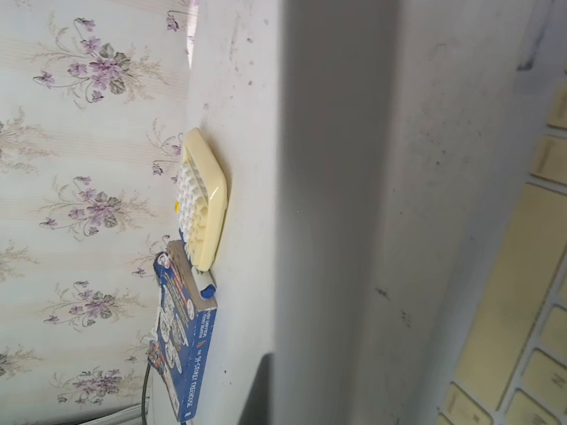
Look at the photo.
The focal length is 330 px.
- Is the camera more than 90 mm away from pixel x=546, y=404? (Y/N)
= Y
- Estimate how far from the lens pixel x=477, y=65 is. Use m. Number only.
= 0.138
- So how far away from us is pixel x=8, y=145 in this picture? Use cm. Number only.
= 49.8
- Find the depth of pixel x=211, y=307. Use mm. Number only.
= 409
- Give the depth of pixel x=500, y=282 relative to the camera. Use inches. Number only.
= 5.3
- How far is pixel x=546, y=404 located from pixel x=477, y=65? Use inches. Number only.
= 4.9
